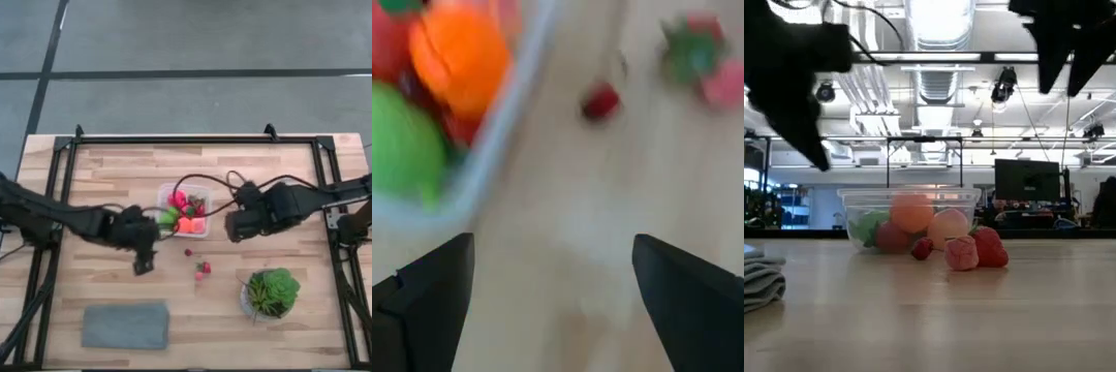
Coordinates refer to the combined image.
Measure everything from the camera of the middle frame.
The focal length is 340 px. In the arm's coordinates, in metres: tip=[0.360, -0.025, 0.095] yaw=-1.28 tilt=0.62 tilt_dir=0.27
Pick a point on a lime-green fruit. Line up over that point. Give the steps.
Lime-green fruit: pixel (389, 140)
Spot straight below the gripper: (539, 264)
Offset right in the picture ≈ -0.075 m
Offset up in the picture ≈ 0.056 m
Picture right, in the arm's axes = (cos(yaw), sin(yaw)) = (cos(-1.28), sin(-1.28)) = (0.287, -0.958)
Picture up, in the arm's axes = (-sin(yaw), cos(yaw)) = (0.958, 0.287)
Move = offset right * picture right + offset up * picture up = -0.075 * (0.287, -0.958) + 0.056 * (0.958, 0.287) = (0.032, 0.088) m
Goal = tip + move = (0.360, -0.025) + (0.032, 0.088) = (0.392, 0.063) m
Distance to move = sqrt(0.032^2 + 0.088^2) = 0.094 m
Lined up before the move (within 0.02 m)? 0.094 >= 0.02, so no
